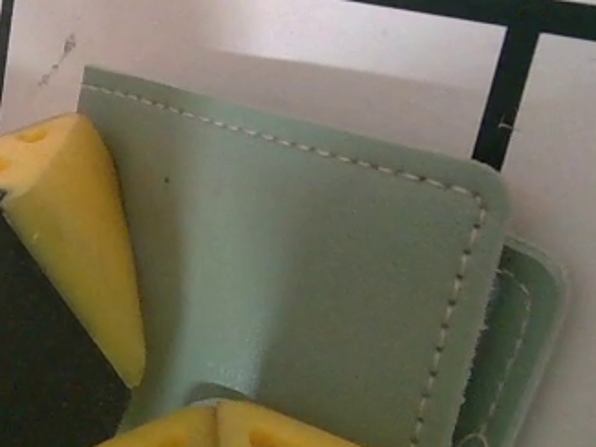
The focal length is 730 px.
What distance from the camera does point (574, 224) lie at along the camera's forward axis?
89mm

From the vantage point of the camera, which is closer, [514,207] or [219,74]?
[514,207]

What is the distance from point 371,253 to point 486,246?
0.013 metres

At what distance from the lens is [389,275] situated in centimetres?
8.8

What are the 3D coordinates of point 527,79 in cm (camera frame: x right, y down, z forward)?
(2.7, -1.7, 9.0)

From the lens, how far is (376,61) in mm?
99

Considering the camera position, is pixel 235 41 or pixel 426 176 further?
pixel 235 41

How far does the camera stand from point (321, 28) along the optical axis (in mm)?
103

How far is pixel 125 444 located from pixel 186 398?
0.079 feet

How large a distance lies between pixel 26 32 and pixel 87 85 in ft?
0.105

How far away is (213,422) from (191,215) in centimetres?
3.0

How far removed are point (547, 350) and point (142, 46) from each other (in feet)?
0.254

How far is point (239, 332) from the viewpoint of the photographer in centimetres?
9.7

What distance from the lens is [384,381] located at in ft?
0.291

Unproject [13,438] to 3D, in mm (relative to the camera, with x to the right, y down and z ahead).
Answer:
(-33, 25, 83)

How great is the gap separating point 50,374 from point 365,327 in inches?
1.52

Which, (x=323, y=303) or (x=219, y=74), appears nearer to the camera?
(x=323, y=303)

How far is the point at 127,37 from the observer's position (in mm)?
122

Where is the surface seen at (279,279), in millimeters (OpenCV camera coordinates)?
(-3, 7, 94)

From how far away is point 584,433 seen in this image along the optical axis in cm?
9.2

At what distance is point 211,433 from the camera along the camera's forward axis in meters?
0.081
